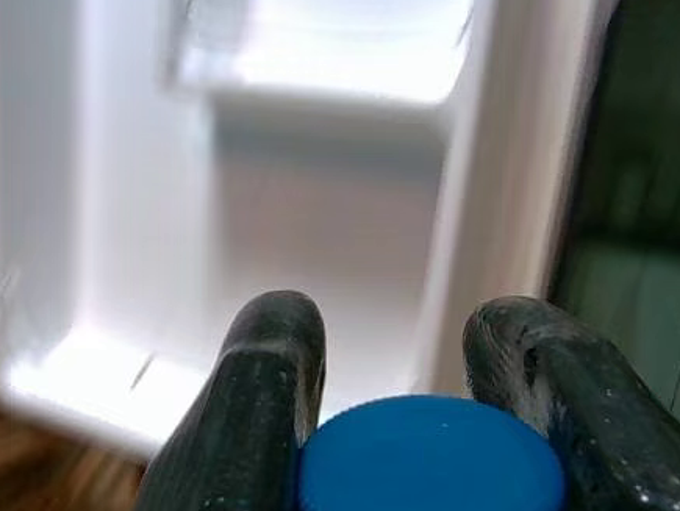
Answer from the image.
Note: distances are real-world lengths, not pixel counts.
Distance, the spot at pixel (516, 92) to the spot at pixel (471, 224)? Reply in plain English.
Roughly 2.5 inches.
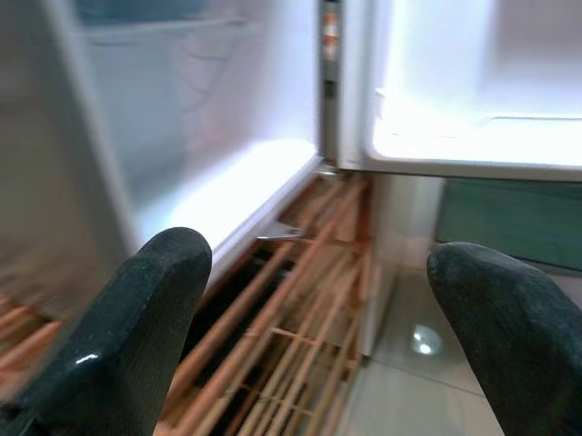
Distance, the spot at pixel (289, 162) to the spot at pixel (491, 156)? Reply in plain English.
Roughly 10.5 inches.
